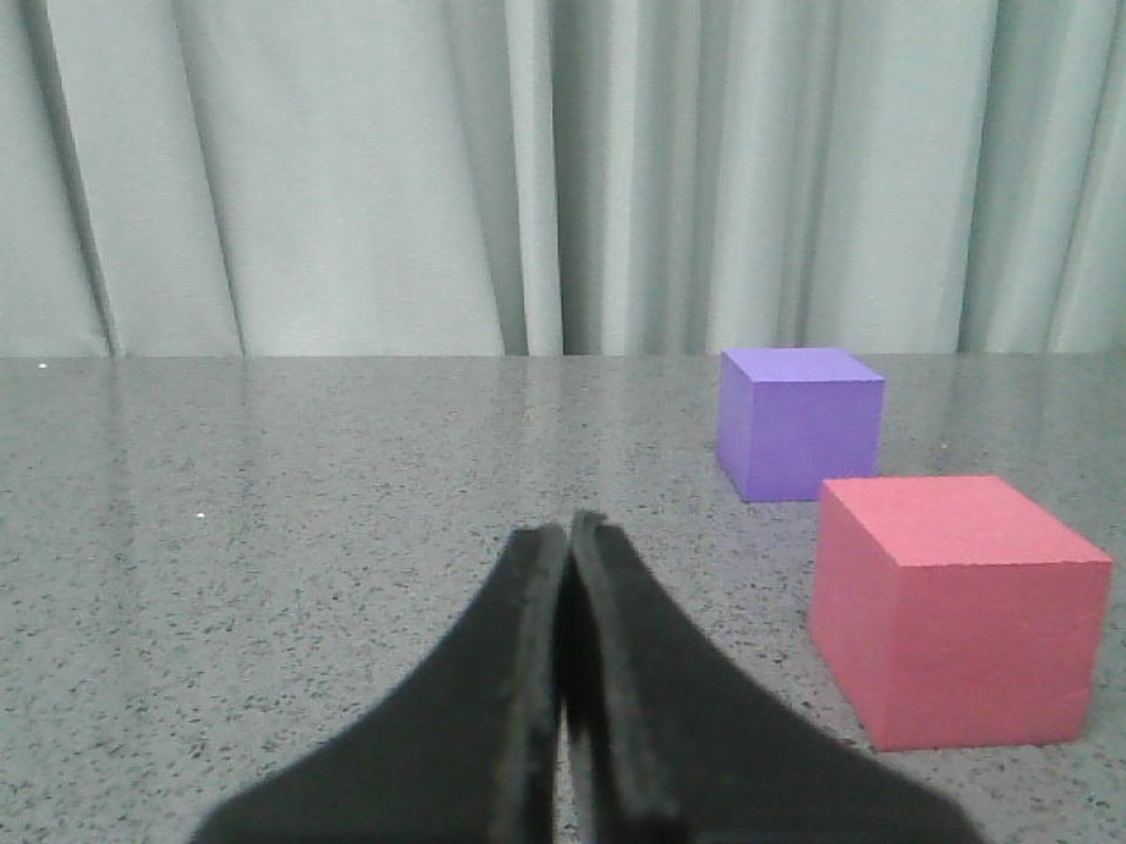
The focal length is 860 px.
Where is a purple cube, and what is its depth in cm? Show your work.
Position in the image: (799, 408)
Edge pixels: (718, 424), (878, 424)
Size in the image = 878 − 718 = 160 px
Real size ≈ 8.0 cm
Depth = focal length × real size / size in the image = 860 × 8.0 / 160 = 43.0 cm
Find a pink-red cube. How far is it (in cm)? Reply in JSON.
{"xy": [959, 598], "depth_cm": 23.4}
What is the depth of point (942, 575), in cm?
23.2
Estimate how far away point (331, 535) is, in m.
0.373
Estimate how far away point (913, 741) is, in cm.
24.7
